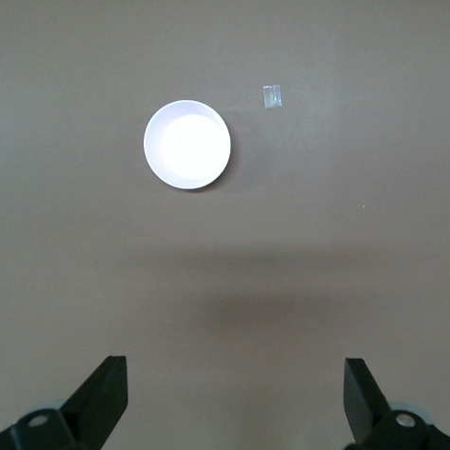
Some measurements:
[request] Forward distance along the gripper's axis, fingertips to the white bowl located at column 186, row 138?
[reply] The white bowl located at column 186, row 138 is 38.4 centimetres ahead.
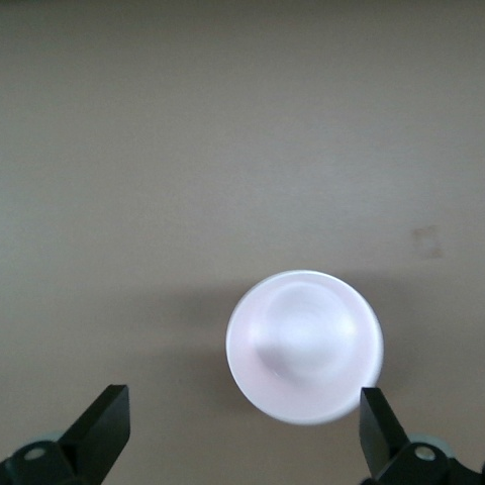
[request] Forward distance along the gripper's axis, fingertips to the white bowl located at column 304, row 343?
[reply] The white bowl located at column 304, row 343 is 18.1 centimetres ahead.
